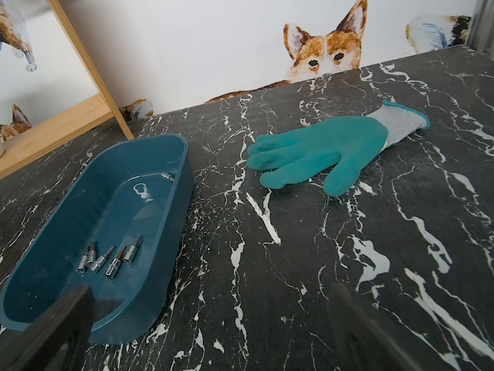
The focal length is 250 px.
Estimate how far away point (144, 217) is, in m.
0.352
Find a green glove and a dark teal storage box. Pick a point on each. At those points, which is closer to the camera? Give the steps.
Green glove: at (345, 142), depth ≈ 31.8 cm
Dark teal storage box: at (120, 202), depth ≈ 39.1 cm
Compare the depths: 31.8 < 39.1
Closer to the camera: green glove
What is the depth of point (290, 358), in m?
0.195
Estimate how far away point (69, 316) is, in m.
0.079
